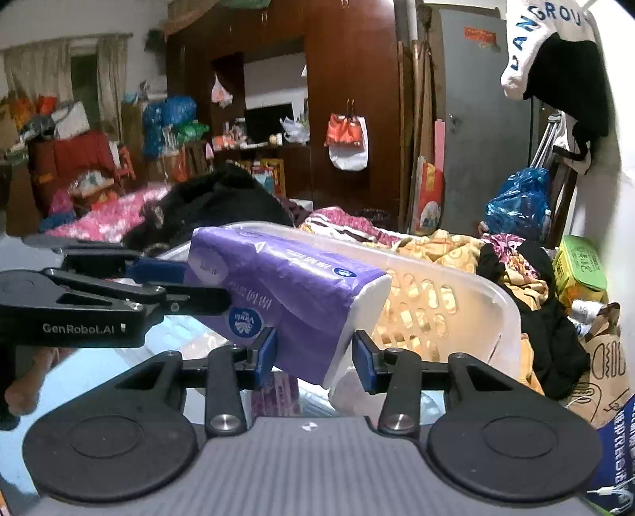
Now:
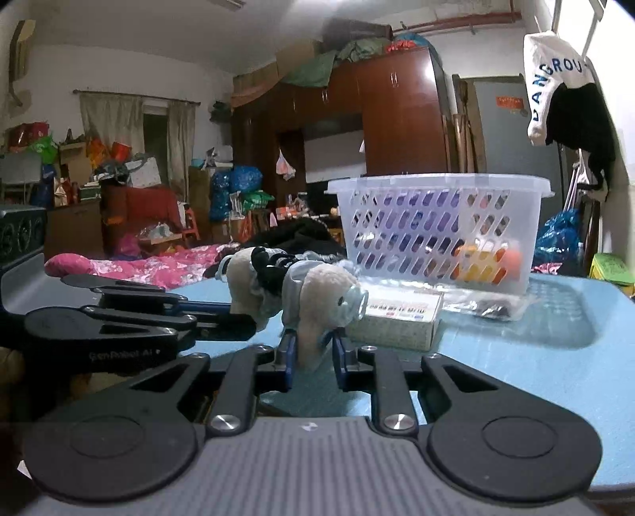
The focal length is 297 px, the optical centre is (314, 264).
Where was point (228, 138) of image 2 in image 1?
[163, 67]
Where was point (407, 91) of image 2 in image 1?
[359, 14]
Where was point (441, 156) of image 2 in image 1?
[394, 85]
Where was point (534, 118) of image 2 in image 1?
[512, 65]
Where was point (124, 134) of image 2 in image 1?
[51, 82]
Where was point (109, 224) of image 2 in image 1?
[40, 183]
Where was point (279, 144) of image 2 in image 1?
[215, 70]
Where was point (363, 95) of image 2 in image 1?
[308, 16]
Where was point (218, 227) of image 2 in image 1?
[153, 164]
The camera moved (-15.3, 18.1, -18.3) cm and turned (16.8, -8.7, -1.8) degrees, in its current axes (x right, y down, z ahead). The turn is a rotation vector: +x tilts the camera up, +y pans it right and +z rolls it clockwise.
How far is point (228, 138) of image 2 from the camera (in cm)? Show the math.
Match in image 1: (163, 67)
Lens distortion: too large to triangulate
Estimated depth ≈ 380.1 cm
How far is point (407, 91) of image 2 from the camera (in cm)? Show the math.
Match in image 1: (359, 14)
Lens distortion: too large to triangulate
Estimated depth ≈ 226.3 cm
